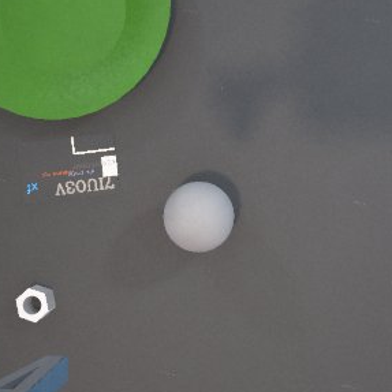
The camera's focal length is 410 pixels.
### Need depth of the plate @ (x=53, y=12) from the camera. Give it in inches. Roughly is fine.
~15 in

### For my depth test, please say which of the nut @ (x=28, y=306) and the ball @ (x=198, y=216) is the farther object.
the nut

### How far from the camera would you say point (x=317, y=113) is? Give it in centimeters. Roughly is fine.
~35 cm

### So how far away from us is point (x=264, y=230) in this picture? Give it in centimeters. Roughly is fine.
~36 cm

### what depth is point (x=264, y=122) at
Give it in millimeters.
~355 mm

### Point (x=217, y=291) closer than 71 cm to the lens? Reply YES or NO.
YES

